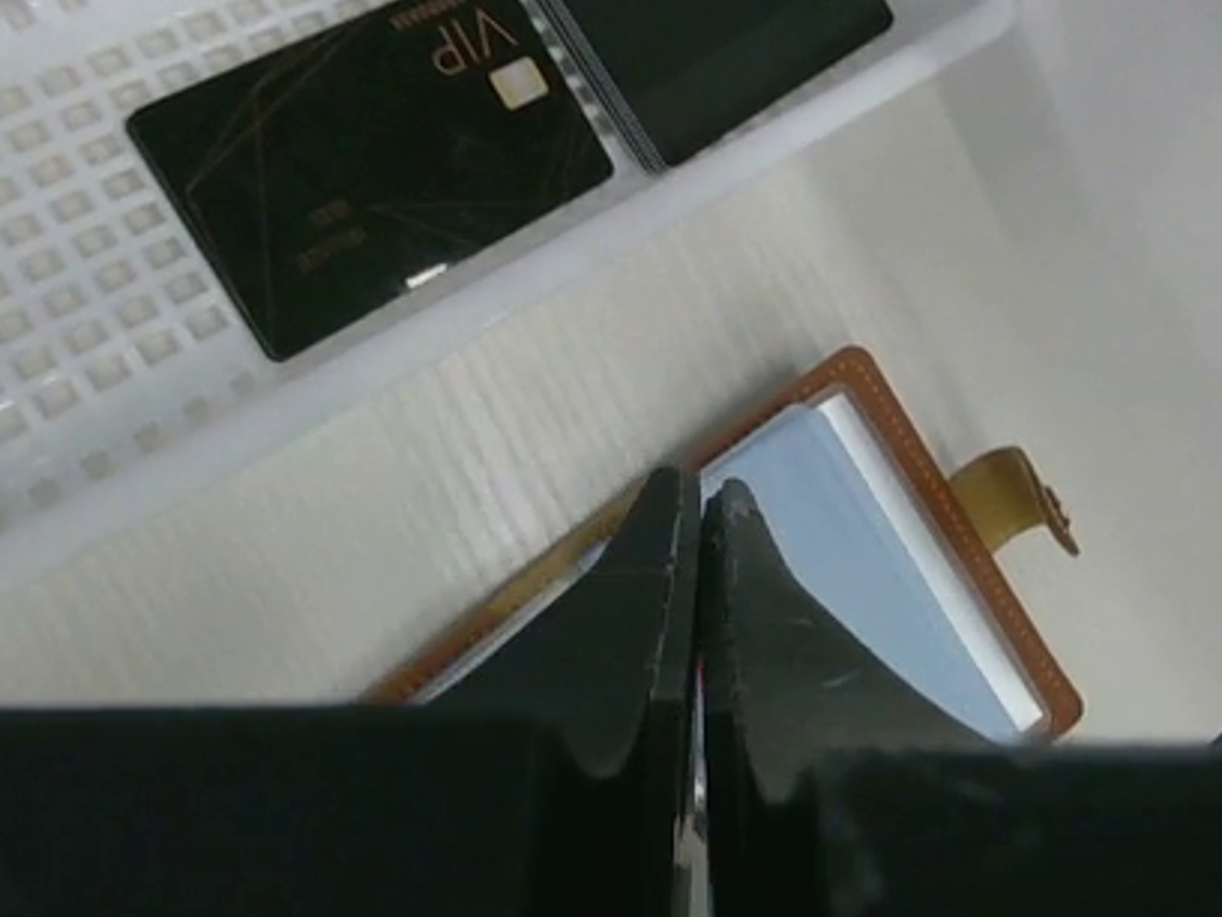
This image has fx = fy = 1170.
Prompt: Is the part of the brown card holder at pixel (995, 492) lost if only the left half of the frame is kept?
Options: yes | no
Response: yes

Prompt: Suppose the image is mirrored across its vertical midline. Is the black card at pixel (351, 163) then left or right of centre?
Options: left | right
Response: right

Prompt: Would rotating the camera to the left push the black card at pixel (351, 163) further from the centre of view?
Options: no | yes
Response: no

